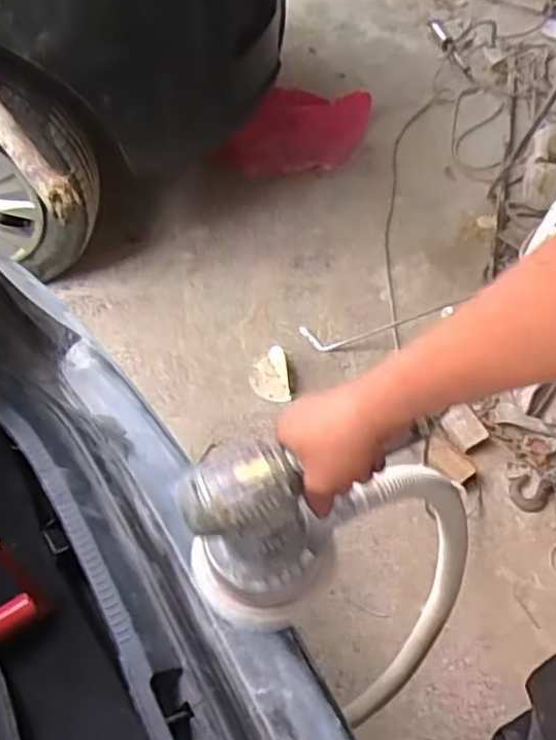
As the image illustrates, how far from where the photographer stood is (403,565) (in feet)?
4.50

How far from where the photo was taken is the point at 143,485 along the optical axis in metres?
0.74

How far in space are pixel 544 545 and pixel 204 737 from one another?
105.0 centimetres

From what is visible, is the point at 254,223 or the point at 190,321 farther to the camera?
the point at 254,223

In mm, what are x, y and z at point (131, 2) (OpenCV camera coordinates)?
(-288, -716, 1436)

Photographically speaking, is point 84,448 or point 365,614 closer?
point 84,448

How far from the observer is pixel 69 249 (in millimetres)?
1761

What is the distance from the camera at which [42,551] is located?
0.79 metres

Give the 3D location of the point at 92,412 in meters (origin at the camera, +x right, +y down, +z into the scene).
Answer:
(-0.215, 0.050, 0.798)

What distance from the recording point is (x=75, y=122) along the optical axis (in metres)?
1.56

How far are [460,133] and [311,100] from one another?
47.6cm

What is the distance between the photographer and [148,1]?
4.778 feet

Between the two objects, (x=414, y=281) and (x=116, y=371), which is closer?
(x=116, y=371)

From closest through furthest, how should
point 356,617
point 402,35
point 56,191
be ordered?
point 56,191 < point 356,617 < point 402,35

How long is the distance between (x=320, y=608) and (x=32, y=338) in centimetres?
79.5

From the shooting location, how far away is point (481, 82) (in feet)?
7.78

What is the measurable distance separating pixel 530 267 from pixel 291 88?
2078 millimetres

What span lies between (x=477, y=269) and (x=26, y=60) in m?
1.18

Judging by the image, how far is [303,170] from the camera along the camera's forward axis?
2152mm

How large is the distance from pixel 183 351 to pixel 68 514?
1061 mm

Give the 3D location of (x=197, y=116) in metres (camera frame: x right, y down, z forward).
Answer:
(-0.202, -0.628, 1.804)

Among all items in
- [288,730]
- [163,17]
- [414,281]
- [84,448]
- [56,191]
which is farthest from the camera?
[414,281]

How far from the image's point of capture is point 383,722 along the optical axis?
3.944ft
